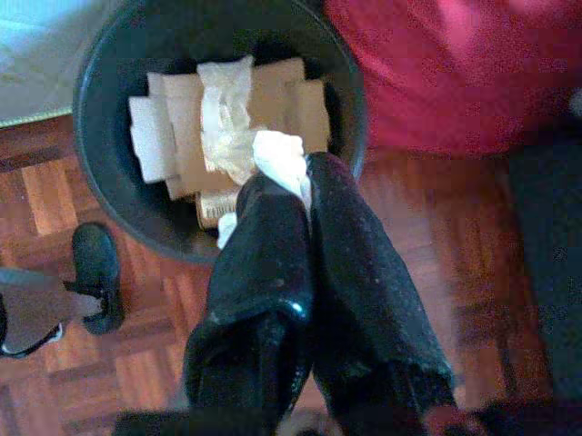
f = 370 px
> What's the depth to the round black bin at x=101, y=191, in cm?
37 cm.
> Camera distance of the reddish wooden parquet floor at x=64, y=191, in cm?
65 cm.
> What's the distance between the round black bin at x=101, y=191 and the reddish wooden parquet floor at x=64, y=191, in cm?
36 cm.
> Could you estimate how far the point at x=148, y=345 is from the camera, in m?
0.67 m.
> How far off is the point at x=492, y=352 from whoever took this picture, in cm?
70 cm.
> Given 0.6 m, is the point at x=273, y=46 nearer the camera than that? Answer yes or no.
Yes.
